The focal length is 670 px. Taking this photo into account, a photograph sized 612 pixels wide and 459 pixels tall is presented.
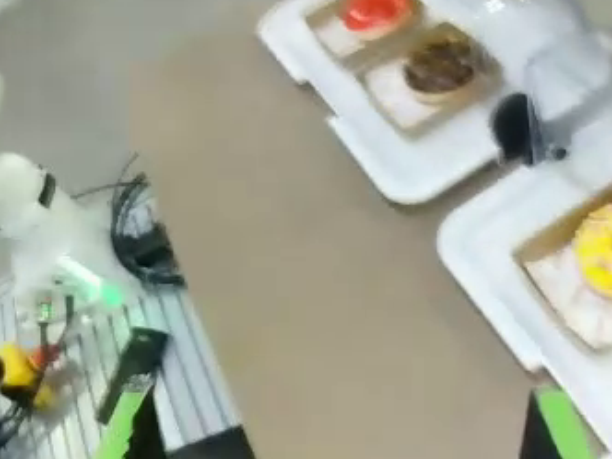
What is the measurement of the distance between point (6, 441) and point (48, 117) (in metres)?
2.236

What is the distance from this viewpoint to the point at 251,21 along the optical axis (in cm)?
103.1

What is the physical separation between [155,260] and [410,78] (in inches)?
18.74

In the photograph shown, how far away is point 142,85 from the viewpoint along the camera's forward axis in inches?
41.26

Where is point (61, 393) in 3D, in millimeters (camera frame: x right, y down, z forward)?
(-369, 248, 946)

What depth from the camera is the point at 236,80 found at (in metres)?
0.954

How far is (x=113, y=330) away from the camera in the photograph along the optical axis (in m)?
0.973

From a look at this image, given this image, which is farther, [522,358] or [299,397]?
[299,397]

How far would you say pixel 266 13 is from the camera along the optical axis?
3.367 ft

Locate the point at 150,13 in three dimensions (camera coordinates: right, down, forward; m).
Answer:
(-0.744, -1.028, 3.024)

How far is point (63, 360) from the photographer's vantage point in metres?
0.978

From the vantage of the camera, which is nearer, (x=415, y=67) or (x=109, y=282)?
(x=415, y=67)

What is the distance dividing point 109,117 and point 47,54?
3.038ft

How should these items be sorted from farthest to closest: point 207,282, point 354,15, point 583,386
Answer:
point 354,15 → point 207,282 → point 583,386

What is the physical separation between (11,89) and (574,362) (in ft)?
10.776

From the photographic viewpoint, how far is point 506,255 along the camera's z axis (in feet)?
2.051

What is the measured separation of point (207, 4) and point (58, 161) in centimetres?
95.5

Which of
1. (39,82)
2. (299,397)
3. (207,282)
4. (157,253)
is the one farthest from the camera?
(39,82)

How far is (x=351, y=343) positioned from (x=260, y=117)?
1.220ft

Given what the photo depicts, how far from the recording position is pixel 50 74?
121.59 inches

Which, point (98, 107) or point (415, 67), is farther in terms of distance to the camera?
point (98, 107)

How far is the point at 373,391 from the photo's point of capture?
60.9 centimetres

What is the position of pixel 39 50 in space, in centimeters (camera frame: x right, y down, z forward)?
(-142.9, -95.6, 331.1)
